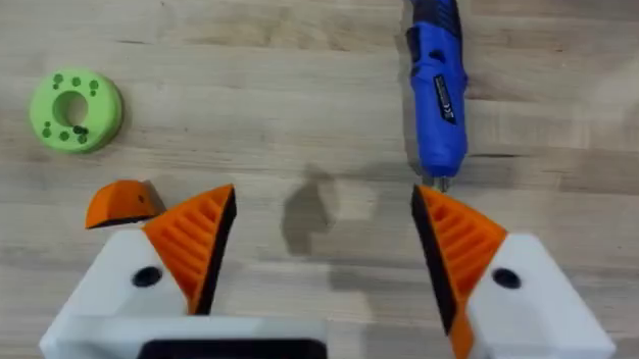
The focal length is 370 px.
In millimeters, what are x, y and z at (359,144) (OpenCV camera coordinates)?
(42, -37, 392)

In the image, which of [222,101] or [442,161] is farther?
[222,101]

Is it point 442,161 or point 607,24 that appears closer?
point 442,161

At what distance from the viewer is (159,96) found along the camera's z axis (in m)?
0.401

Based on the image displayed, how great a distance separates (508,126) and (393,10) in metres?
0.174

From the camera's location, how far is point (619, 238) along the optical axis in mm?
381

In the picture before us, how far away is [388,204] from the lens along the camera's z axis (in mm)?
389

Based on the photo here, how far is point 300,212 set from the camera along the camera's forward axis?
0.392 meters

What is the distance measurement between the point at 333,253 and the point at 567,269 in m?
0.240

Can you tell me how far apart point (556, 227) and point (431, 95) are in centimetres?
19.3

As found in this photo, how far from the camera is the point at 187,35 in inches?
15.84

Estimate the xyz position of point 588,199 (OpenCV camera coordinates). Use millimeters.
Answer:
(278, 21, 383)

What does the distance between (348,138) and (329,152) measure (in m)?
0.025

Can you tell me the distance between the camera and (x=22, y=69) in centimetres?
40.6

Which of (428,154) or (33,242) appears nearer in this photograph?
(428,154)

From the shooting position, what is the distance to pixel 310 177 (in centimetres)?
39.3

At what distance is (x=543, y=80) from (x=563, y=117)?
4.5 cm

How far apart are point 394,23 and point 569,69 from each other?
0.622ft

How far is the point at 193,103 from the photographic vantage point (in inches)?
15.73

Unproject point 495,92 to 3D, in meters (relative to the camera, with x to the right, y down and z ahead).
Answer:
(0.185, -0.092, 0.390)

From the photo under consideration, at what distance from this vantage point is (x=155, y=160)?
0.398 meters
